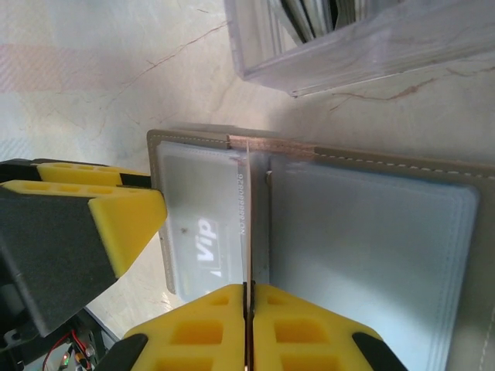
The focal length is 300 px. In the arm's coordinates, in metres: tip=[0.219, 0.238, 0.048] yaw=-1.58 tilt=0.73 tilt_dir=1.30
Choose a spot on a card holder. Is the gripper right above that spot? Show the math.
Card holder: pixel (371, 255)
Spot straight below the gripper: (306, 257)
Error right in the image ≈ 0.024 m
Error up in the image ≈ 0.010 m
Image right, in the arm's axes = (cos(yaw), sin(yaw)) = (cos(-1.58), sin(-1.58)) = (-0.009, -1.000)
Image up, in the arm's axes = (-sin(yaw), cos(yaw)) = (1.000, -0.009)
Move = error right × image right + error up × image up = 0.024 × (-0.009, -1.000) + 0.010 × (1.000, -0.009) = (0.010, -0.024) m
Goal = tip + move = (0.219, 0.238) + (0.010, -0.024) = (0.229, 0.214) m
Distance to move = √(0.010² + (-0.024)²) = 0.026 m
Lined up (within 0.02 m)? 0.026 ≥ 0.02, so no
